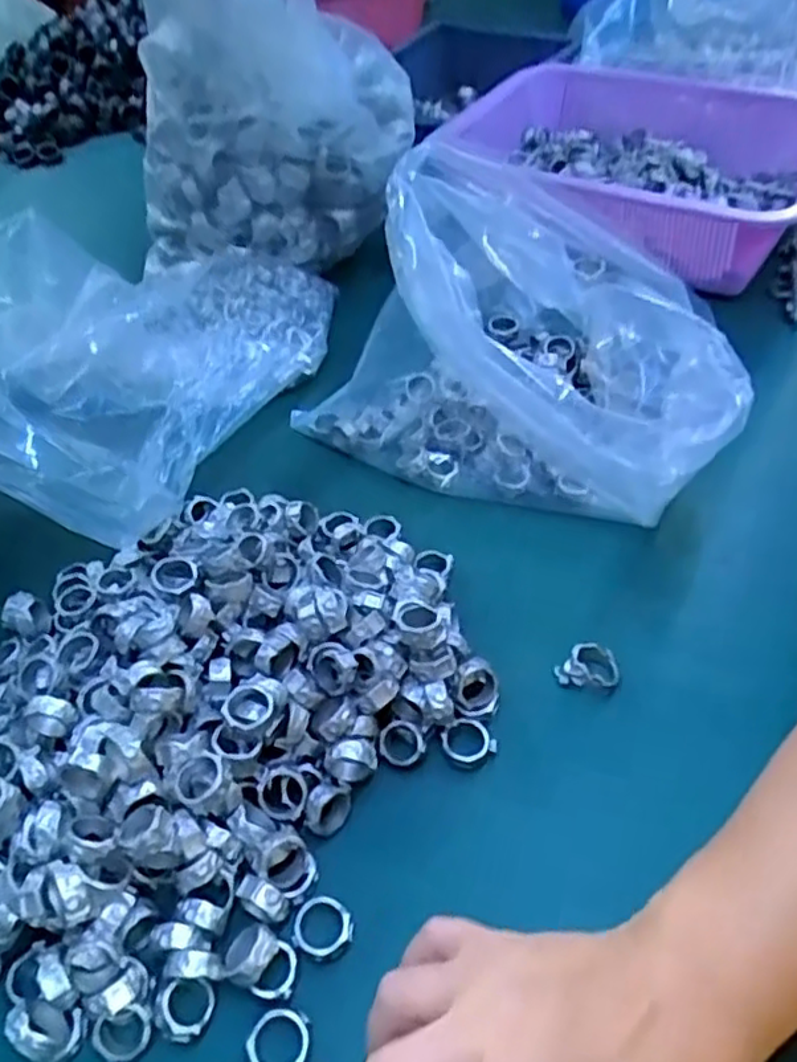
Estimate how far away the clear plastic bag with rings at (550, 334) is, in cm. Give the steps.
Edges: (386, 245), (752, 400)
Real size ≈ 23.1 cm
Apparent size = sqrt((752 - 386)^2 + (400 - 245)^2) = 397 px
Focal length ≈ 800 px
Depth = focal length * real size / apparent size = 800 * 23.1 / 397 = 46.5 cm
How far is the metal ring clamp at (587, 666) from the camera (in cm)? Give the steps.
Edges: (553, 670), (619, 670)
Real size ≈ 3.2 cm
Apparent size = 619 - 553 = 66 px
Depth = focal length * real size / apparent size = 800 * 3.2 / 66 = 38.8 cm
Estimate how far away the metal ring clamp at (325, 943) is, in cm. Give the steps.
Edges: (322, 895), (322, 961)
Real size ≈ 2.6 cm
Apparent size = 961 - 895 = 66 px
Depth = focal length * real size / apparent size = 800 * 2.6 / 66 = 31.5 cm
